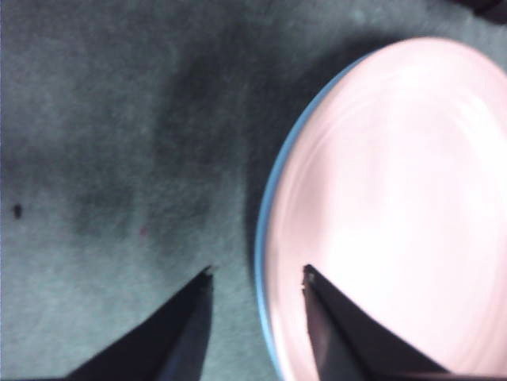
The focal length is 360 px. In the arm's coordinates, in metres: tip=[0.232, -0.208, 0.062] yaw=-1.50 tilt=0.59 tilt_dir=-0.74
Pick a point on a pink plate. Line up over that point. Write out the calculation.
Pink plate: at (396, 199)
Where the gripper would land: (223, 261)
Error right in the image ~ 0.091 m
Error up in the image ~ 0.027 m
Image right, in the arm's axes = (cos(yaw), sin(yaw)) = (cos(-1.50), sin(-1.50)) = (0.071, -0.997)
Image up, in the arm's axes = (-sin(yaw), cos(yaw)) = (0.997, 0.071)
Move = error right * image right + error up * image up = 0.091 * (0.071, -0.997) + 0.027 * (0.997, 0.071) = (0.033, -0.089) m
Goal = tip + move = (0.232, -0.208) + (0.033, -0.089) = (0.265, -0.297) m
Distance to move = sqrt(0.033**2 + (-0.089)**2) = 0.095 m
Already lined up (within 0.02 m)? 0.095 >= 0.02, so no
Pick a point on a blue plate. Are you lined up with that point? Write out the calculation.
Blue plate: at (263, 215)
Where the gripper would land: (223, 261)
Error right in the image ~ 0.008 m
Error up in the image ~ 0.020 m
Image right, in the arm's axes = (cos(yaw), sin(yaw)) = (cos(-1.50), sin(-1.50)) = (0.071, -0.997)
Image up, in the arm's axes = (-sin(yaw), cos(yaw)) = (0.997, 0.071)
Move = error right * image right + error up * image up = 0.008 * (0.071, -0.997) + 0.020 * (0.997, 0.071) = (0.021, -0.007) m
Goal = tip + move = (0.232, -0.208) + (0.021, -0.007) = (0.253, -0.215) m
Distance to move = sqrt(0.021**2 + (-0.007)**2) = 0.022 m
Lined up (within 0.02 m)? 0.022 >= 0.02, so no
